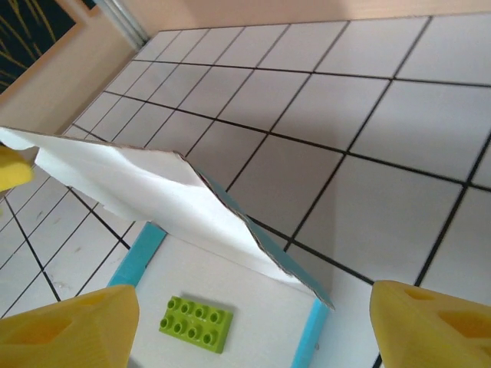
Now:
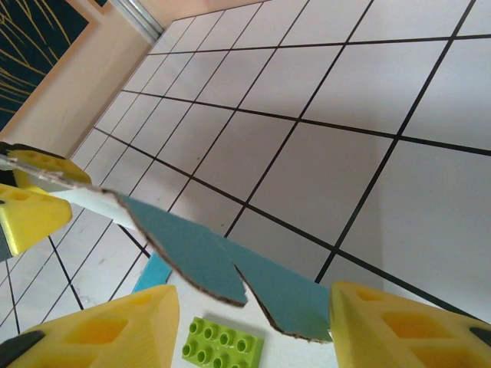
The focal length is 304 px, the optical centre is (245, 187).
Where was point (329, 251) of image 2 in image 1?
[286, 241]
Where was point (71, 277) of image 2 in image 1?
[44, 265]
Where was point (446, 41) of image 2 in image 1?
[387, 81]
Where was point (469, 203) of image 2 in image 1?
[393, 206]
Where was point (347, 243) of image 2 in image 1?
[301, 235]
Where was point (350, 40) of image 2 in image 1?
[316, 70]
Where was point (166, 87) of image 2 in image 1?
[149, 92]
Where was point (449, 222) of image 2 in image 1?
[378, 220]
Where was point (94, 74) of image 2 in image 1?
[77, 73]
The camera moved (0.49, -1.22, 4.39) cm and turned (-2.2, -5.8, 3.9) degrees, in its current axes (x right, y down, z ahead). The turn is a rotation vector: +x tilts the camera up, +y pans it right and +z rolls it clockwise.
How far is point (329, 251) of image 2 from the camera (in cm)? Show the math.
Match in image 1: (286, 241)
Lens distortion: small
Without the rotation = (286, 241) rotated by (2.2, 5.8, -3.9) degrees = (321, 226)
Shift in y = 226 - 251 = -25 px
Pixels from centre = 226 - 187 = 39 px
Depth = (focal length * move down - pixels from centre * move ahead) / shift = (304 * (-1.22) - 39 * 4.39) / (-25) = (-370.88 - 171.21) / (-25) = -542.09 / (-25) = 21.7 cm
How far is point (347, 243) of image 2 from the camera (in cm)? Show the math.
Match in image 1: (301, 235)
Lens distortion: small
Without the rotation = (301, 235) rotated by (2.2, 5.8, -3.9) degrees = (336, 219)
Shift in y = 219 - 243 = -24 px
Pixels from centre = 219 - 187 = 32 px
Depth = (focal length * move down - pixels from centre * move ahead) / shift = (304 * (-1.22) - 32 * 4.39) / (-24) = (-370.88 - 140.48) / (-24) = -511.36 / (-24) = 21.3 cm
